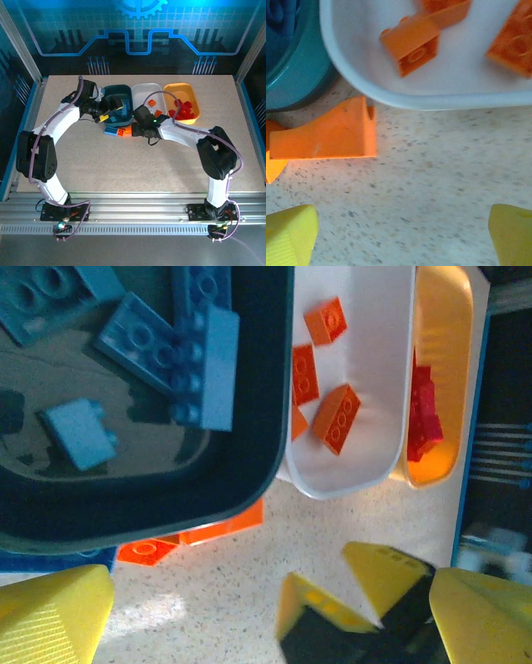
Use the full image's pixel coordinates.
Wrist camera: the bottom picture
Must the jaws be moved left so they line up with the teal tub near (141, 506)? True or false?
true
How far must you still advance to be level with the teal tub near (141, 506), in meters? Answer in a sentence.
Depth-wise, along the approach, the teal tub near (141, 506) lies in front of the fingers by 0.079 meters.
